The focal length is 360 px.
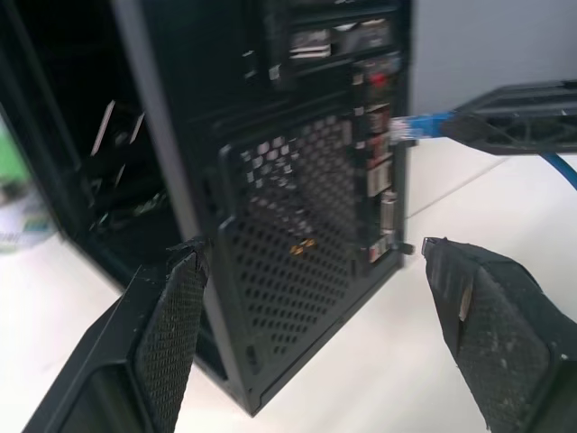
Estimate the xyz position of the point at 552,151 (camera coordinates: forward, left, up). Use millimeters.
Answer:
(146, -110, 28)

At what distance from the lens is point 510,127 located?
0.496ft

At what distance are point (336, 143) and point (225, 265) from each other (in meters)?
0.10

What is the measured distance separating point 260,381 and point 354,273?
10.1 centimetres

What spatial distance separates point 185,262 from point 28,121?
37.7 cm

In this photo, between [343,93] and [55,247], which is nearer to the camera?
[343,93]

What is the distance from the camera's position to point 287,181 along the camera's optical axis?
0.19 m

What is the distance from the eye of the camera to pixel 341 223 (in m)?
0.24

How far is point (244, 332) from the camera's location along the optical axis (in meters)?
0.20

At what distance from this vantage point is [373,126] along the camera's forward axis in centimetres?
23.2

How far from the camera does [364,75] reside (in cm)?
21.2

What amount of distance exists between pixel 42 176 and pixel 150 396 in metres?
0.41

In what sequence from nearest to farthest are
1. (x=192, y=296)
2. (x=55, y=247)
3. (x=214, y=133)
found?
(x=192, y=296) → (x=214, y=133) → (x=55, y=247)

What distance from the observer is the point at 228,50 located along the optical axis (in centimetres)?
14.7

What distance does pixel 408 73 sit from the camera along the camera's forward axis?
239mm

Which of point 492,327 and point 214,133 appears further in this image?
point 214,133

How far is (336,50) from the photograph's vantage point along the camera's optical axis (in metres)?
0.19

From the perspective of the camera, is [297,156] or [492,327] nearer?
[492,327]

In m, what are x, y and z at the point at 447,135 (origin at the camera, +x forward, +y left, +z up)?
(0.175, -0.079, 0.041)

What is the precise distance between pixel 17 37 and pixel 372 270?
0.38m

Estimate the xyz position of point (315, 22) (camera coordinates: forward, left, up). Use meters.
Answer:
(0.184, -0.015, 0.102)

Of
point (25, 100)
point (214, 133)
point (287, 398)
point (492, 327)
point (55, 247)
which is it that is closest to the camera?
point (492, 327)

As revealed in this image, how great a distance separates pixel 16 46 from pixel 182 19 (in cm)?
30.5
